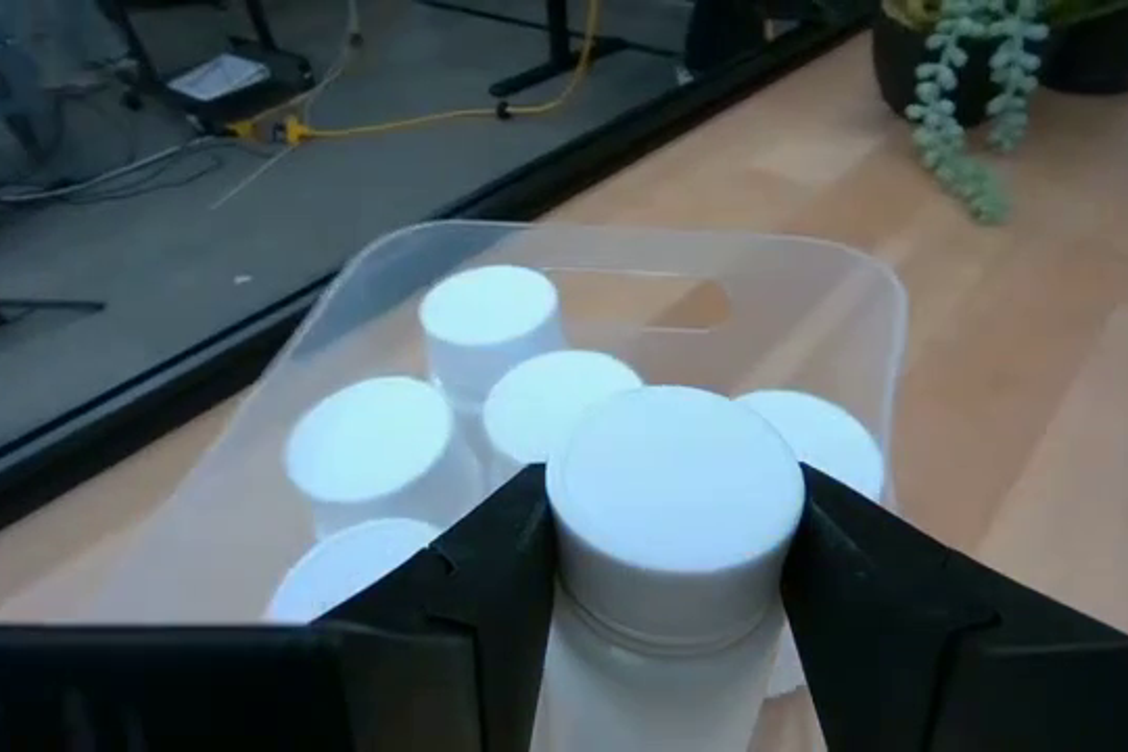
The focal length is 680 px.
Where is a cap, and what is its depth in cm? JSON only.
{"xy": [667, 613], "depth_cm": 8.7}
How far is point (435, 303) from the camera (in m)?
0.177
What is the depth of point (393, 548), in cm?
12.0
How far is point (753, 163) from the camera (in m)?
0.380
